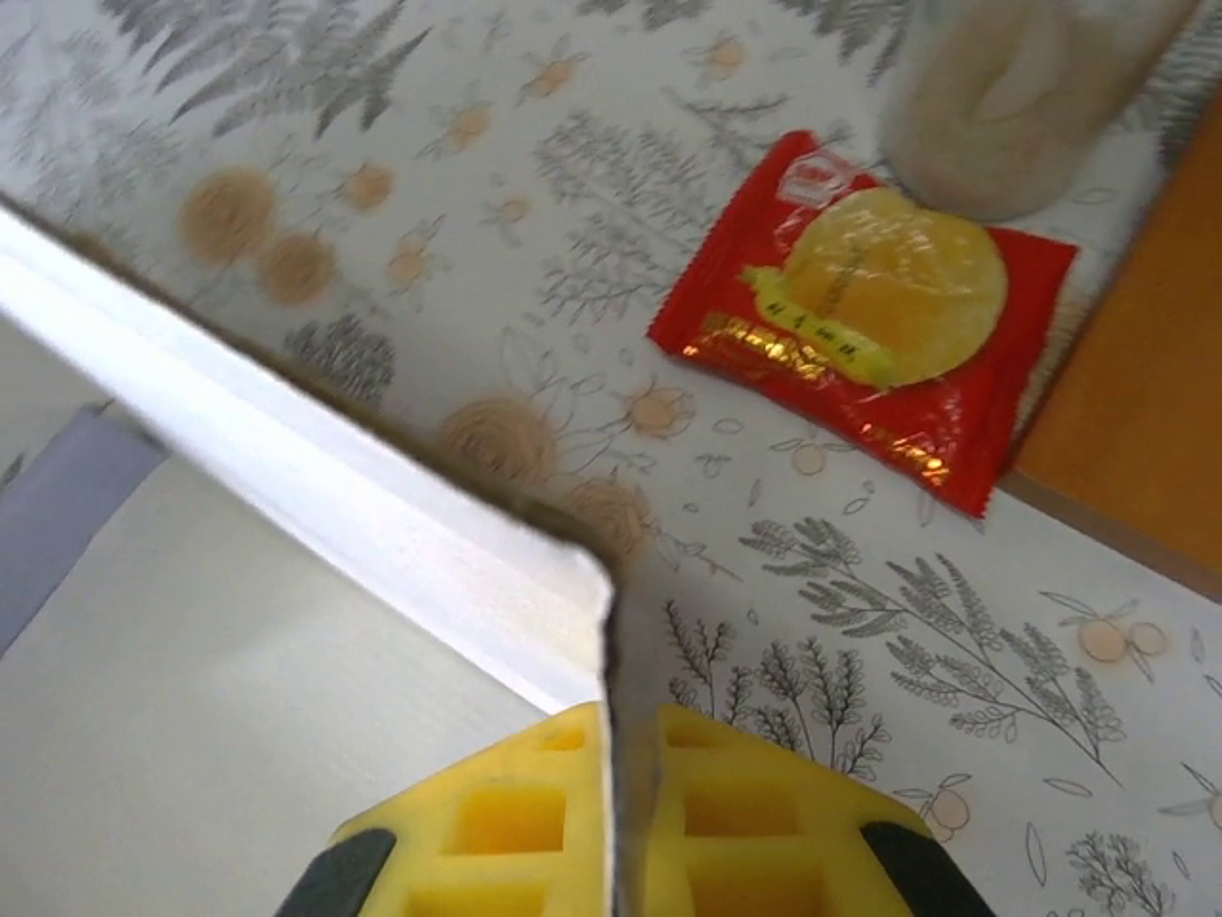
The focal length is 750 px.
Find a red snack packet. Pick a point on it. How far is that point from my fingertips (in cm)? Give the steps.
Where the fingertips would meet: pixel (626, 742), depth ≈ 9.3 cm
Red snack packet: pixel (884, 316), depth ≈ 21.0 cm
Forward = object depth - fingertip depth = 21.0 - 9.3 = 11.7 cm
Right of the fingertips ≈ 7.5 cm
Down from the fingertips ≈ -7.6 cm
Distance = sqrt(forward^2 + right^2 + down^2) = sqrt(11.7^2 + 7.5^2 + (-7.6)^2) = 15.8 cm
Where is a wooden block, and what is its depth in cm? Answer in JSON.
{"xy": [1121, 449], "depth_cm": 19.0}
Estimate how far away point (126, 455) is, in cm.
25.4
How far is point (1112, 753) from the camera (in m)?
0.188
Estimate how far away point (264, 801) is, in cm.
21.6
